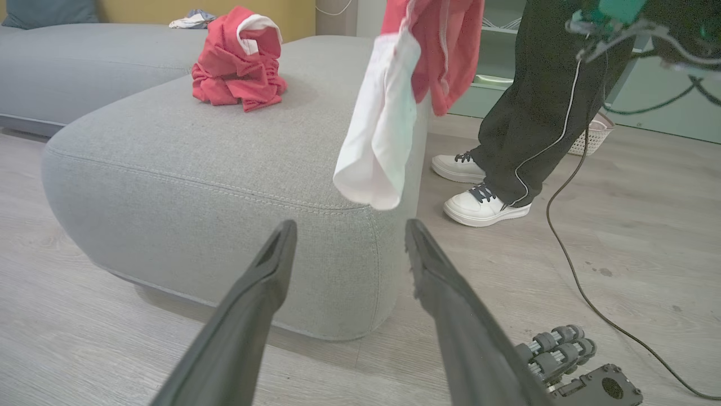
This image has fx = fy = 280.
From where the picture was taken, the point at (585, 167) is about 111.1 cm away.
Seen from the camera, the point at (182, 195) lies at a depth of 31.5 cm.
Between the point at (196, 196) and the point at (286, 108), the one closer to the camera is the point at (196, 196).
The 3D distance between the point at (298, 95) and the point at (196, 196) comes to 23.2 cm.
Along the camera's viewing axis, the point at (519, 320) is 56.8 cm out.
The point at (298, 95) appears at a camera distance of 44.9 cm.
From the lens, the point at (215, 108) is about 39.6 cm away.
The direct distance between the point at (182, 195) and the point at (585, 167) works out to 140.3 cm.
